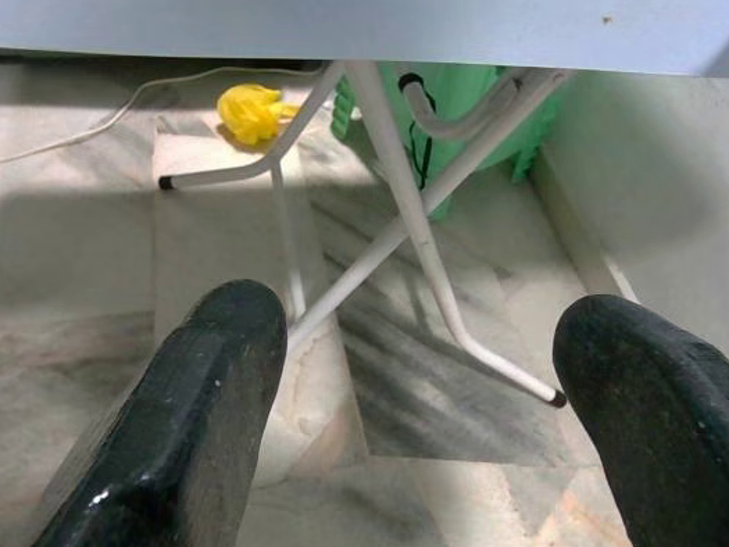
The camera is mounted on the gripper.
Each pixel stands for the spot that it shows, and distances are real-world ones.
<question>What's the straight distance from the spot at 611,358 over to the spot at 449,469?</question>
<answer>80.8 centimeters</answer>
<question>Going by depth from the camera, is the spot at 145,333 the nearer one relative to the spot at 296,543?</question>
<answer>no</answer>
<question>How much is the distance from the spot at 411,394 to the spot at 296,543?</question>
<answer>27.5 centimeters</answer>
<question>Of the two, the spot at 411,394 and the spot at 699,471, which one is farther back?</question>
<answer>the spot at 411,394</answer>
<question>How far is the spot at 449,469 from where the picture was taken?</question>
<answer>83.7 centimeters</answer>
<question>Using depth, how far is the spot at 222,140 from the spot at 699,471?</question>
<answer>120.2 centimeters</answer>
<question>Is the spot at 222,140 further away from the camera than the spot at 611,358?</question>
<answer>yes</answer>
